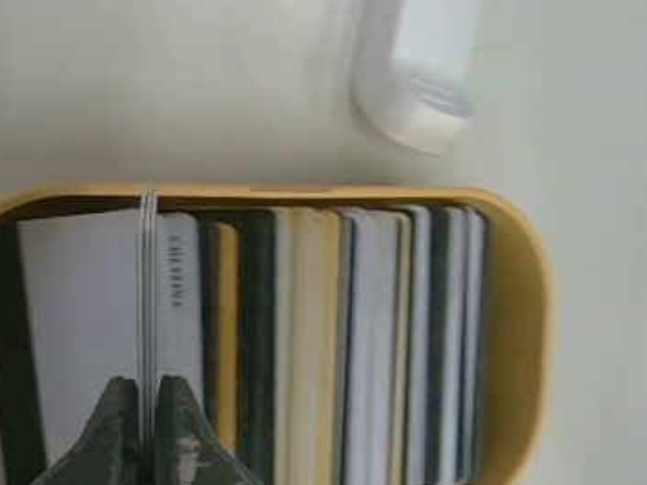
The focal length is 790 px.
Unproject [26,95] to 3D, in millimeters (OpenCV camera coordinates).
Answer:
(-80, -40, 206)

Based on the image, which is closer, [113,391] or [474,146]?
[113,391]

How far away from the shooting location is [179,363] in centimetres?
19.6

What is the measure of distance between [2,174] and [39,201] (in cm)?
1.6

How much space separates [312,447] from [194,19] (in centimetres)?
12.8

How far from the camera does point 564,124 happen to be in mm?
319

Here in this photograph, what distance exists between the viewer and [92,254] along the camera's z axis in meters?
0.19

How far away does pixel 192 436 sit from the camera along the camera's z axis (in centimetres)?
10.5

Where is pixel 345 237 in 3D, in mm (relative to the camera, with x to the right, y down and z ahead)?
(5, -1, 222)

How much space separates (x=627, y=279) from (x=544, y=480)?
0.285 ft

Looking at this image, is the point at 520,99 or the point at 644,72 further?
the point at 644,72

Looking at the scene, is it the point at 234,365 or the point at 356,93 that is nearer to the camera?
the point at 234,365

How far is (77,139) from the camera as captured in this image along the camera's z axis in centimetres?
21.4

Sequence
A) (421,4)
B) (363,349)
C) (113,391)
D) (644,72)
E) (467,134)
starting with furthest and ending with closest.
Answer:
(644,72), (467,134), (421,4), (363,349), (113,391)

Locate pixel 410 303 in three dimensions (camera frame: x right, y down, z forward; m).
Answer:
(0.024, 0.018, 0.237)

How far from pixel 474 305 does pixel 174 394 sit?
5.67 inches

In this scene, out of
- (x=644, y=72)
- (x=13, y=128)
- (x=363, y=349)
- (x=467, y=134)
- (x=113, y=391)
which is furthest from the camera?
(x=644, y=72)

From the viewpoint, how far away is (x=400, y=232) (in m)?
0.23

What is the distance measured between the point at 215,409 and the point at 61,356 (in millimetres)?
43

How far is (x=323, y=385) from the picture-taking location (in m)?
0.22

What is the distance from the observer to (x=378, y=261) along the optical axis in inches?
9.02

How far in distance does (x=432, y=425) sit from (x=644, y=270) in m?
0.15

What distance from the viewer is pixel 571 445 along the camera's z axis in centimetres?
33.4
